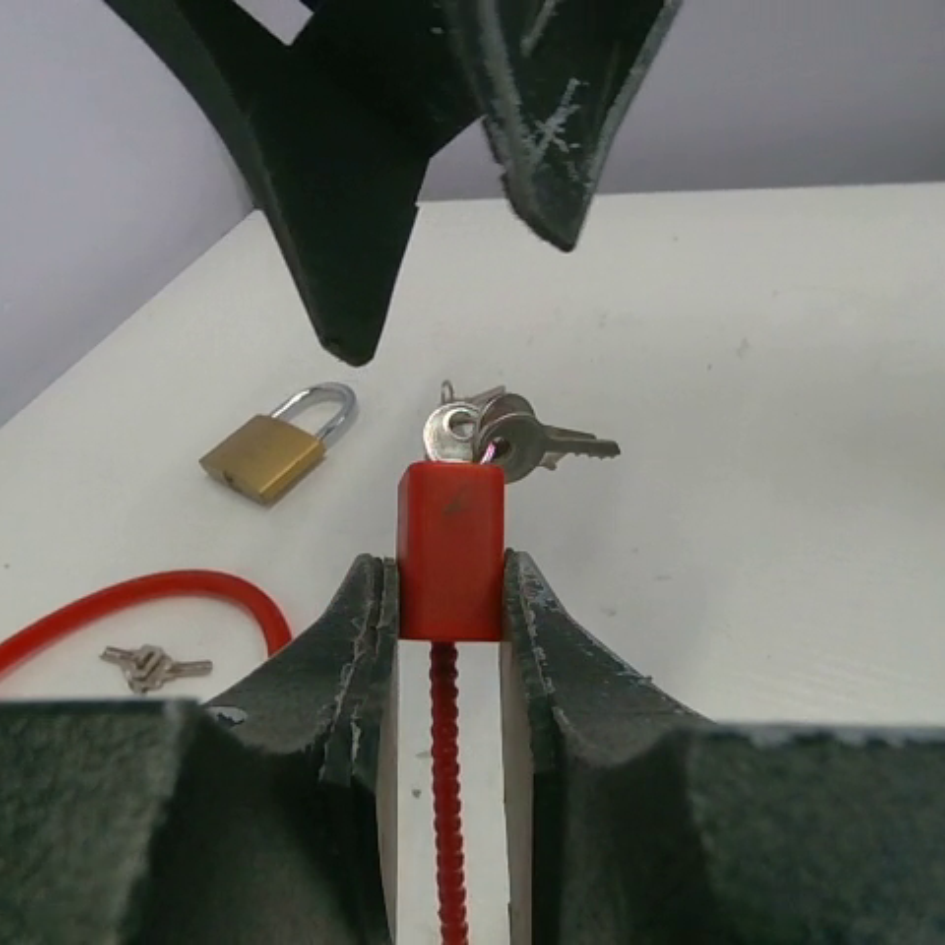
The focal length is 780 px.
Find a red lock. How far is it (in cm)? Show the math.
Location: (449, 540)
Edges: (448, 641), (452, 464)
Size in the image = √((452 - 448)² + (641 - 464)²) = 177 px
True size ≈ 3.0 cm
Depth = focal length × true size / size in the image = 780 × 3.0 / 177 = 13.2 cm
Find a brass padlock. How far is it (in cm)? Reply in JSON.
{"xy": [266, 453], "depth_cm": 46.4}
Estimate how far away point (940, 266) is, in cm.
45.9
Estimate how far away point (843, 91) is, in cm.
55.1
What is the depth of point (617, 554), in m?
0.364
